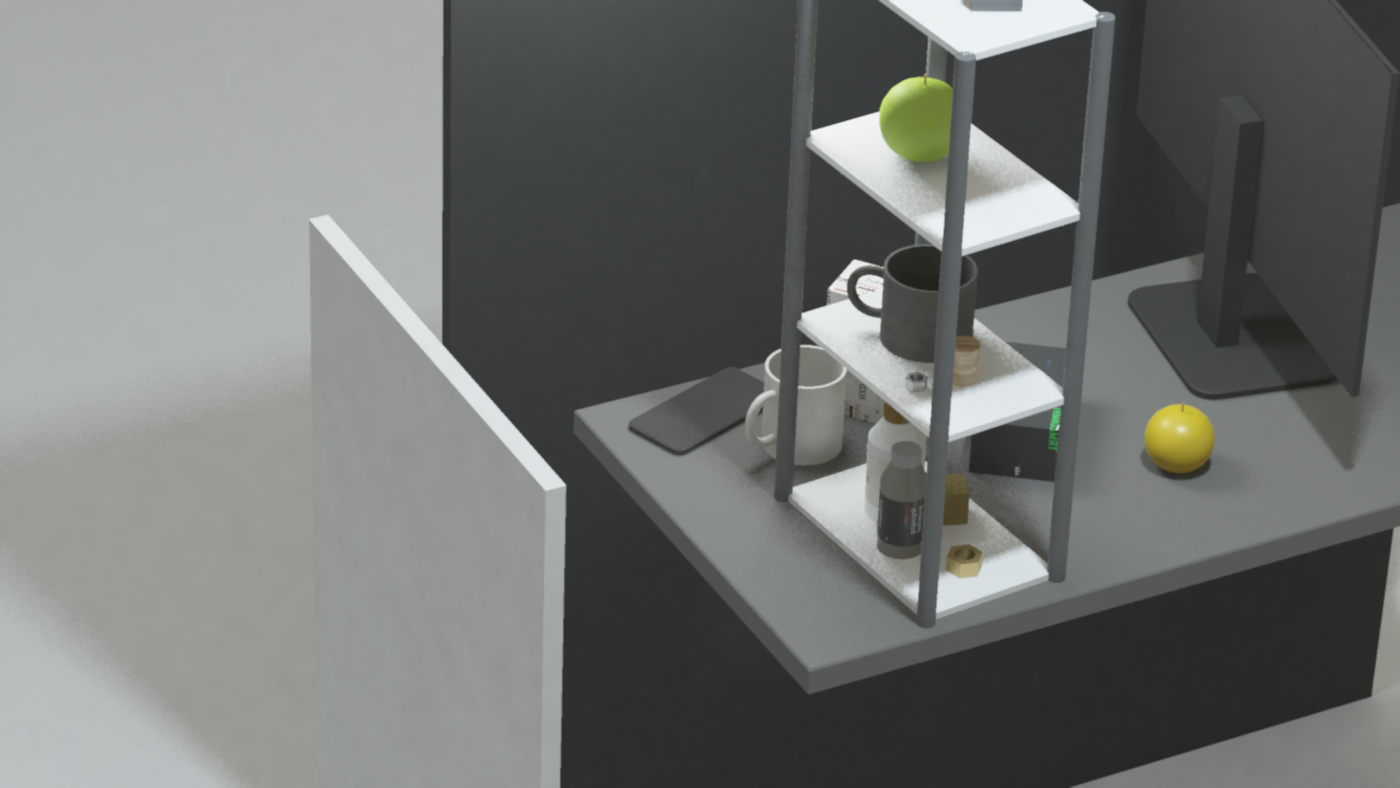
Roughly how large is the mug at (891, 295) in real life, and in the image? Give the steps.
True size ≈ 9.7 cm
Opposite edges: (888, 350), (895, 251)
Size in pixels = √((895 − 888)² + (350 − 251)²) = 99 px
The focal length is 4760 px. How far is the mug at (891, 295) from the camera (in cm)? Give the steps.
Distance from the camera = focal length × true size / size in pixels = 4760 × 9.7 / 99 = 466.4 cm
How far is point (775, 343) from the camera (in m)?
5.349
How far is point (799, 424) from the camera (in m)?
4.786
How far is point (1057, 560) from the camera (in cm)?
463.5
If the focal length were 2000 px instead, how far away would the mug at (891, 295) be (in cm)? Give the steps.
Distance from the camera = focal length × true size / size in pixels = 2000 × 9.7 / 99 = 196.0 cm
